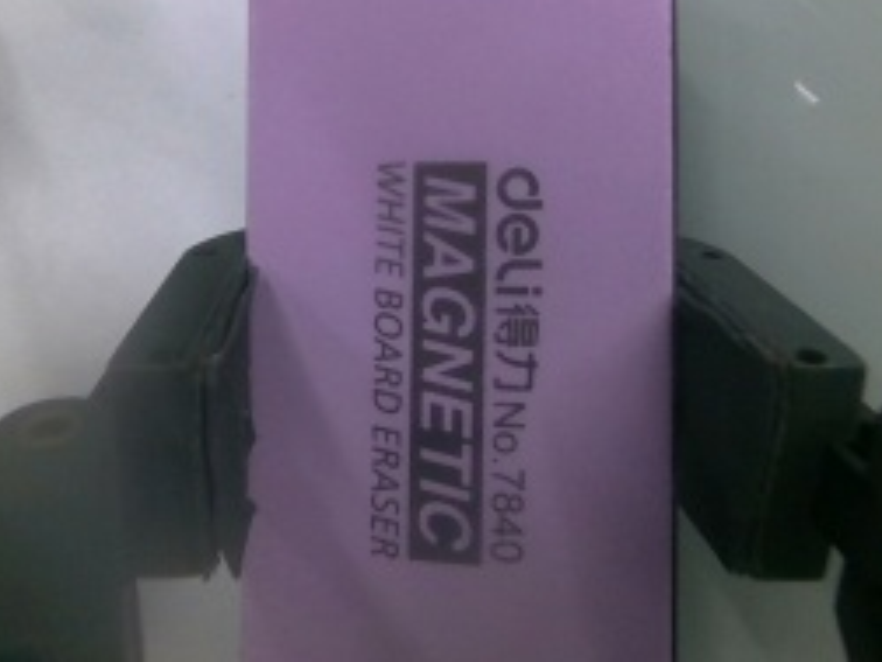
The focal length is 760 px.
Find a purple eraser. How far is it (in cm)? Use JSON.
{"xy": [460, 176], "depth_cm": 7.8}
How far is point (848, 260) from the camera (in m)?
0.11
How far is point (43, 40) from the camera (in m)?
0.26
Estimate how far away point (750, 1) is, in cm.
12.2
